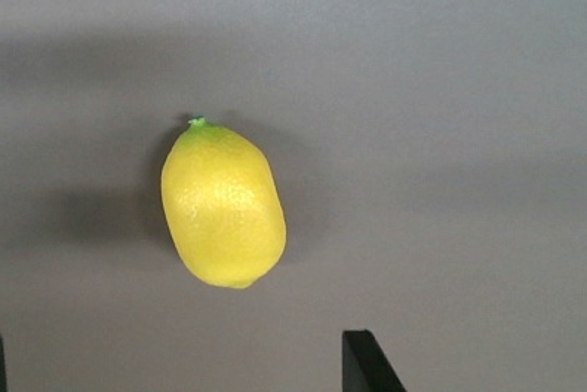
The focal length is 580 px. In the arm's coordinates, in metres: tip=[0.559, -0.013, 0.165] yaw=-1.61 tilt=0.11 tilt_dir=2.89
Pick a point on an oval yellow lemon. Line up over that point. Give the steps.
Oval yellow lemon: at (223, 202)
Where the gripper would land: (193, 200)
Offset right in the image: about 0.015 m
Offset up in the image: about 0.000 m
Image right, in the arm's axes = (cos(yaw), sin(yaw)) = (cos(-1.61), sin(-1.61)) = (-0.039, -0.999)
Image up, in the arm's axes = (-sin(yaw), cos(yaw)) = (0.999, -0.039)
Move = offset right * image right + offset up * image up = 0.015 * (-0.039, -0.999) + 0.000 * (0.999, -0.039) = (-0.001, -0.015) m
Target = tip + move = (0.559, -0.013) + (-0.001, -0.015) = (0.558, -0.028) m
Length of the move = sqrt((-0.001)^2 + (-0.015)^2) = 0.015 m
Lined up before moving (within 0.02 m)? 0.015 < 0.02, so yes
